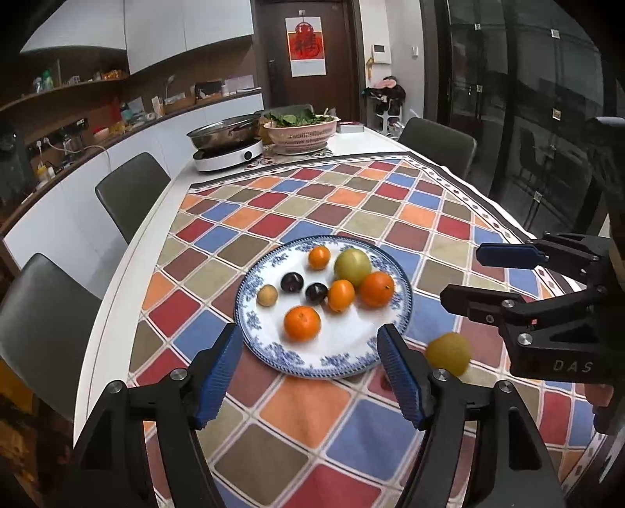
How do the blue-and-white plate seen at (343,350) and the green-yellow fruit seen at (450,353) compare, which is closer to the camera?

The green-yellow fruit, it seems.

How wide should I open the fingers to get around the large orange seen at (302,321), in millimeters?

Probably around 38 mm.

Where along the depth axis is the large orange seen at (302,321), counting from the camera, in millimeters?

Estimated at 237 mm.

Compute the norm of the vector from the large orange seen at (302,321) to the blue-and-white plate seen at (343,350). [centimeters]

Straight line: 5.2 cm.

